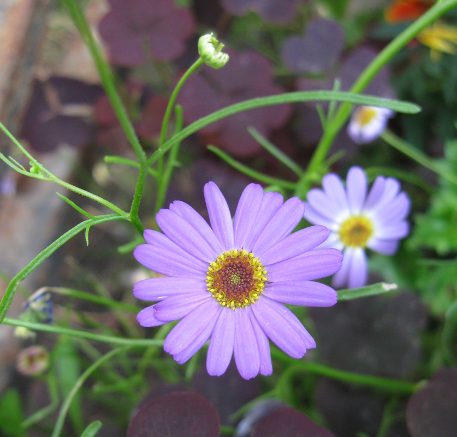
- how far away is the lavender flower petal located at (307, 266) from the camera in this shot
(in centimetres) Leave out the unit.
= 8.5
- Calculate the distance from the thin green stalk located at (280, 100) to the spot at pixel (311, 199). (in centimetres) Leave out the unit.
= 2.6
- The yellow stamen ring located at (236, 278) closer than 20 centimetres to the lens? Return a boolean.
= true
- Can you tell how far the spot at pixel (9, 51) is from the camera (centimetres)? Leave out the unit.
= 13.3
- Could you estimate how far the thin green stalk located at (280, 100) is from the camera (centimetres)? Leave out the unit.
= 9.0
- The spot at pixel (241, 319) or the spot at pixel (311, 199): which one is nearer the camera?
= spot at pixel (241, 319)
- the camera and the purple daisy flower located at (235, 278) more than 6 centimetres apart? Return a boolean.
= true
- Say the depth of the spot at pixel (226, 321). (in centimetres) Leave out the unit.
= 8.9
